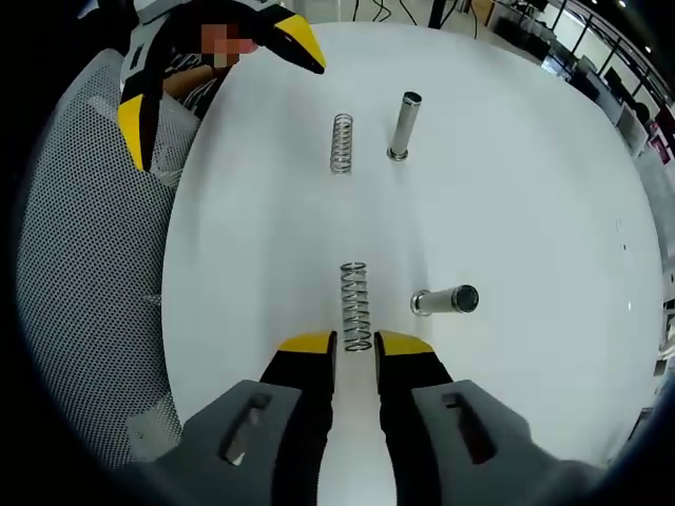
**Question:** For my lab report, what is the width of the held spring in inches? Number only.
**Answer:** 0.6

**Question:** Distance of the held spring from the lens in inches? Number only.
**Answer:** 5.2

